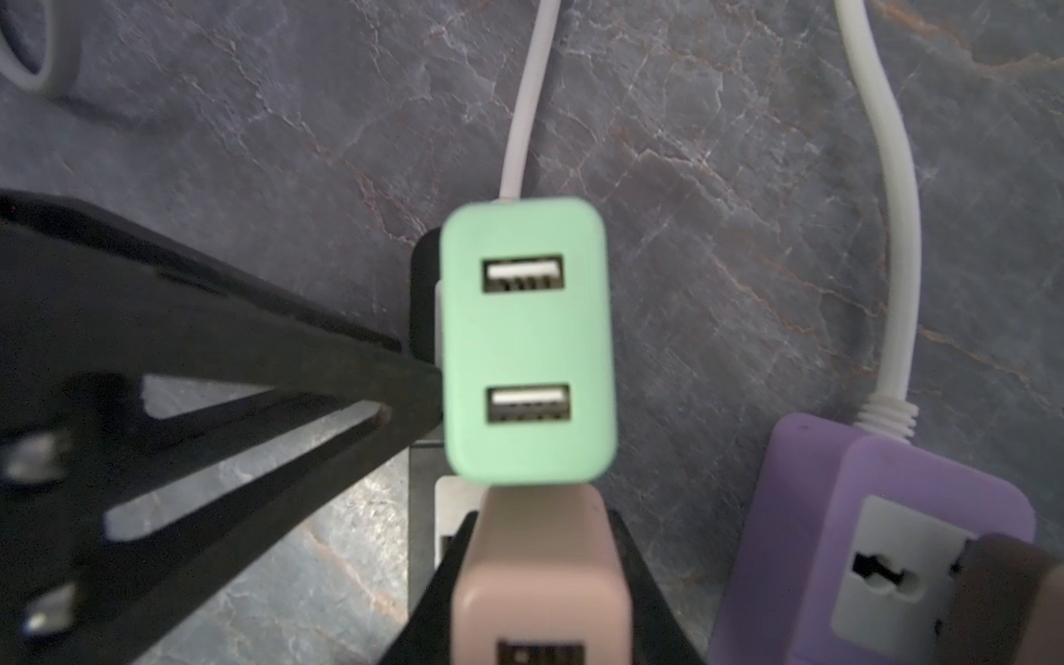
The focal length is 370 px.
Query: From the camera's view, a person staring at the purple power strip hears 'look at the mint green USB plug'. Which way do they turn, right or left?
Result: left
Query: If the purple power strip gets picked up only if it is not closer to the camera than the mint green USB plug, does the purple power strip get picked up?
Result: yes
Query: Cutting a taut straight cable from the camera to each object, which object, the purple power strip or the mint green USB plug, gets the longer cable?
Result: the purple power strip
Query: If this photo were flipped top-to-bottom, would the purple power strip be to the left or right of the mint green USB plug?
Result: right
